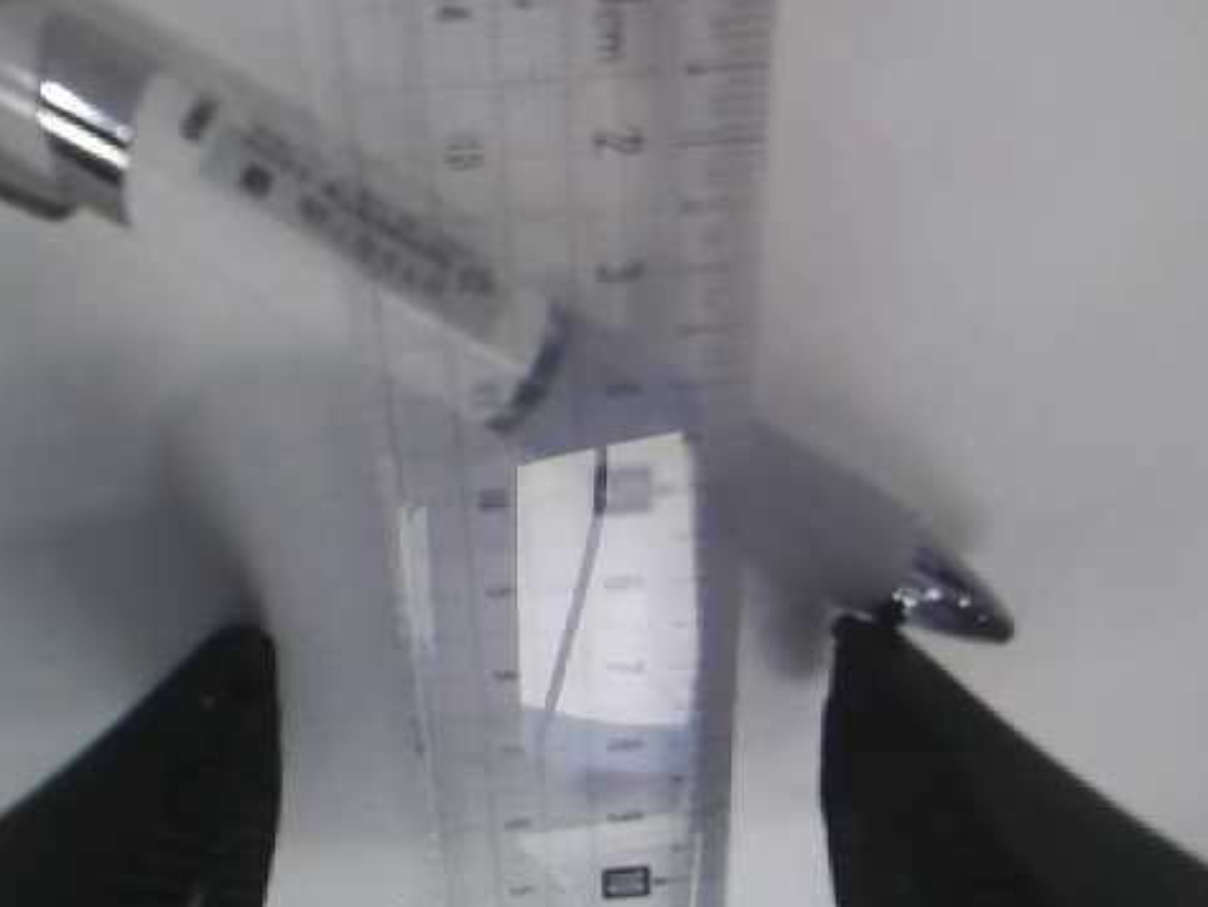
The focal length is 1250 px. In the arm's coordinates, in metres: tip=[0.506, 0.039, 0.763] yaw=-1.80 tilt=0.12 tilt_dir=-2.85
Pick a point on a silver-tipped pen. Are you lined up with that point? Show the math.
Silver-tipped pen: at (322, 199)
Spot straight below the gripper: (548, 707)
Error right in the image ≈ -0.018 m
Error up in the image ≈ 0.053 m
Image right, in the arm's axes = (cos(yaw), sin(yaw)) = (cos(-1.80), sin(-1.80)) = (-0.227, -0.974)
Image up, in the arm's axes = (-sin(yaw), cos(yaw)) = (0.974, -0.227)
Move = error right · image right + error up · image up = -0.018 · (-0.227, -0.974) + 0.053 · (0.974, -0.227) = (0.056, 0.006) m
Target = tip + move = (0.506, 0.039) + (0.056, 0.006) = (0.562, 0.045) m
Distance to move = √(0.056² + 0.006²) = 0.056 m
Lined up (within 0.02 m)? 0.056 ≥ 0.02, so no
